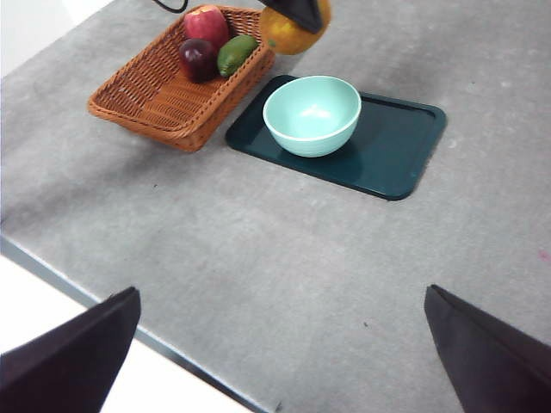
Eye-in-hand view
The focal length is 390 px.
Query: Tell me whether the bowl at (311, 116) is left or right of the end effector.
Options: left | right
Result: right
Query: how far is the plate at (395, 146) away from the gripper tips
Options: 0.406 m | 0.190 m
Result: 0.406 m
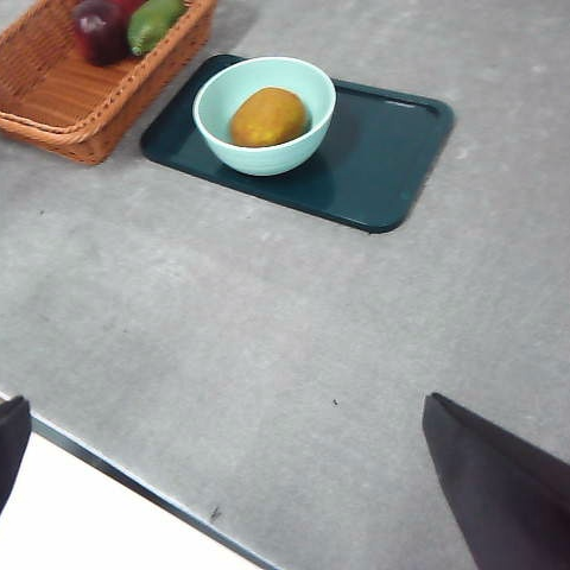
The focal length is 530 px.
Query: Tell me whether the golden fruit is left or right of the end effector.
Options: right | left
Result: right
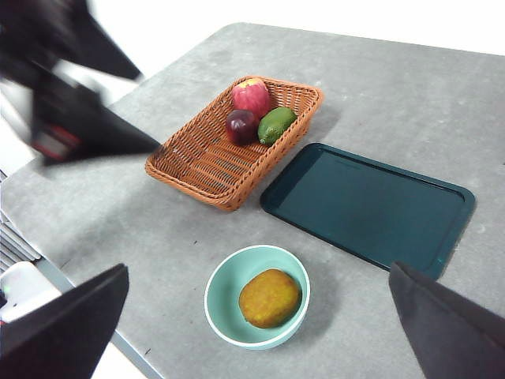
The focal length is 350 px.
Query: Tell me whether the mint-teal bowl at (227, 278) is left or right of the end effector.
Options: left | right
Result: left
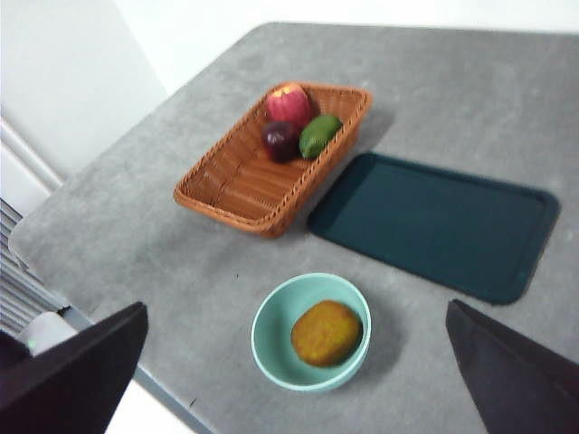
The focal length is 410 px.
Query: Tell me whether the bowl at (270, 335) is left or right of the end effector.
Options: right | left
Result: left
